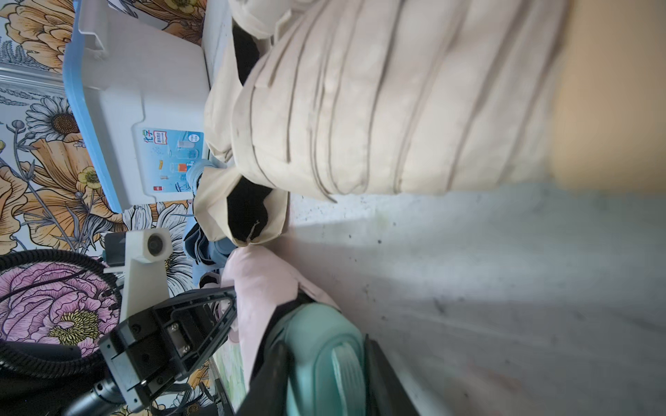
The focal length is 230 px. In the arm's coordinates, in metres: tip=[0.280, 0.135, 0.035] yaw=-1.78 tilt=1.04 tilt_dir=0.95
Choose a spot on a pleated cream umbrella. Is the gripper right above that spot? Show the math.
Pleated cream umbrella: pixel (378, 108)
Where the gripper would land: (381, 328)
Error right in the picture ≈ 0.030 m
Error up in the picture ≈ 0.079 m
Picture right, in the arm's axes = (cos(yaw), sin(yaw)) = (cos(-1.78), sin(-1.78)) = (-0.208, -0.978)
Picture up, in the arm's axes = (-sin(yaw), cos(yaw)) = (0.978, -0.208)
Move = error right · picture right + error up · picture up = 0.030 · (-0.208, -0.978) + 0.079 · (0.978, -0.208) = (0.071, -0.046) m
Goal = tip + move = (0.280, 0.135) + (0.071, -0.046) = (0.351, 0.089) m
Length of the move = √(0.071² + (-0.046)²) = 0.085 m
Lined up (within 0.02 m)? 0.085 ≥ 0.02, so no
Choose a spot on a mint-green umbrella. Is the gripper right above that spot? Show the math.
Mint-green umbrella: pixel (324, 342)
Where the gripper would land: (381, 328)
Error right in the picture ≈ 0.013 m, after correcting for the viewing angle (in raw pixels, the point is left of the landing spot)
Error up in the picture ≈ 0.013 m, after correcting for the viewing angle (in raw pixels, the point is below the landing spot)
Picture right, in the arm's axes = (cos(yaw), sin(yaw)) = (cos(-1.78), sin(-1.78)) = (-0.208, -0.978)
Picture up, in the arm's axes = (-sin(yaw), cos(yaw)) = (0.978, -0.208)
Move = error right · picture right + error up · picture up = 0.013 · (-0.208, -0.978) + 0.013 · (0.978, -0.208) = (0.010, -0.015) m
Goal = tip + move = (0.280, 0.135) + (0.010, -0.015) = (0.290, 0.120) m
Length of the move = √(0.010² + (-0.015)²) = 0.018 m
Lined up (within 0.02 m)? 0.018 < 0.02, so yes
